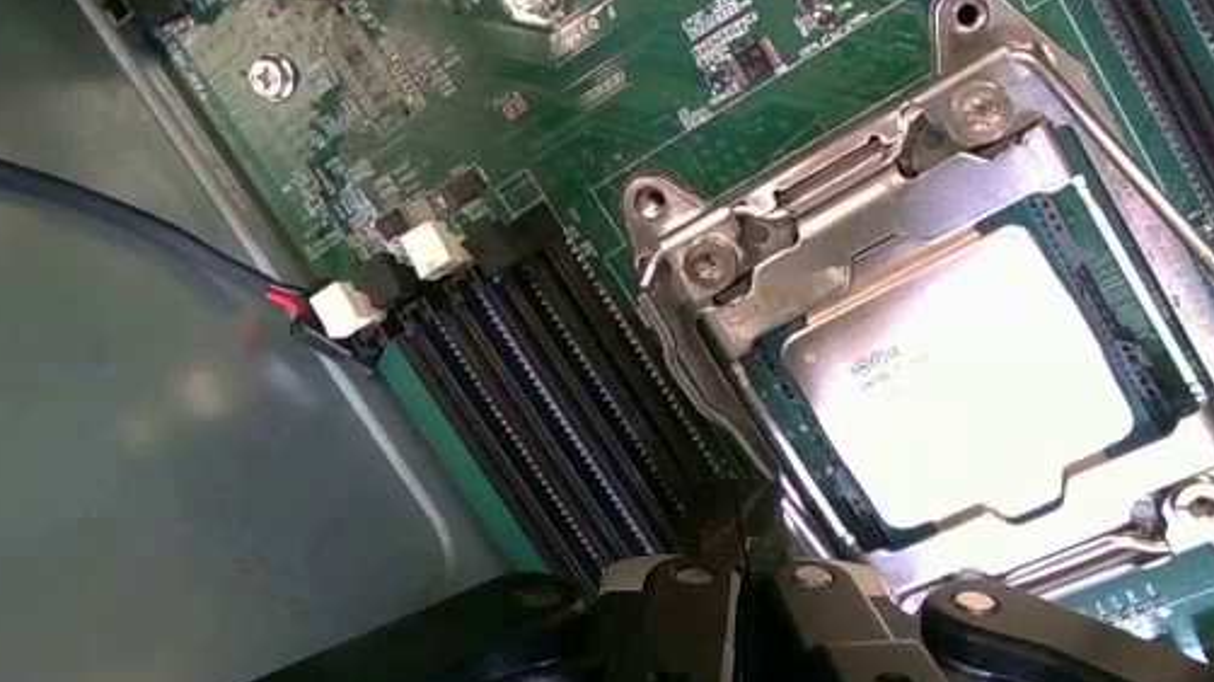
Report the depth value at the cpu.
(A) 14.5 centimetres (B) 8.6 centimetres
A
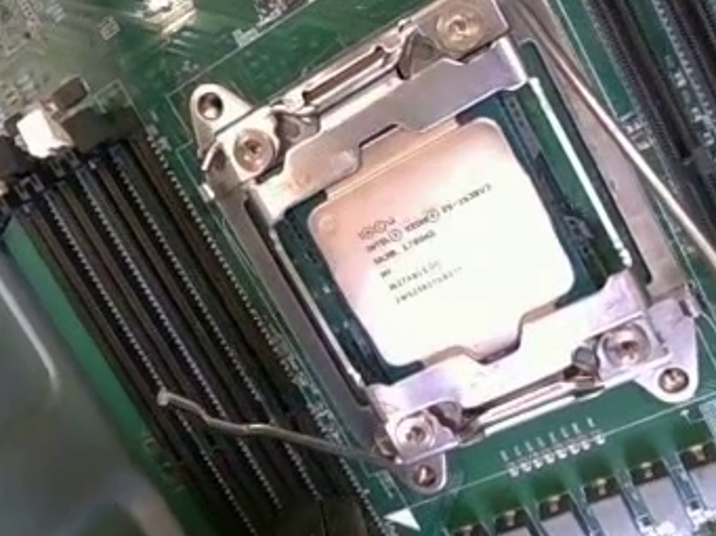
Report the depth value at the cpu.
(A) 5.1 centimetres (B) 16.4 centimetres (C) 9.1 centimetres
B
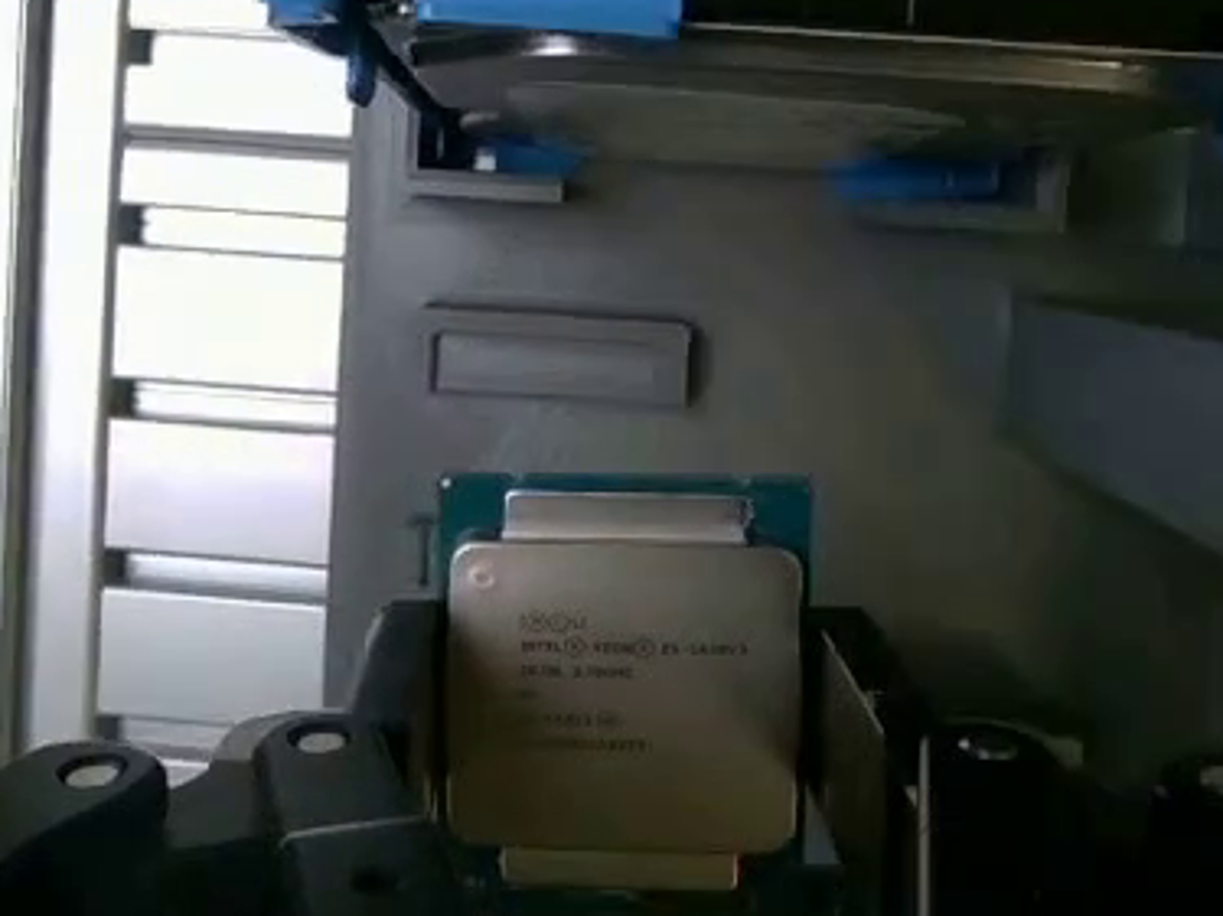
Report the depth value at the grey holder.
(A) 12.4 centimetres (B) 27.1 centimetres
B
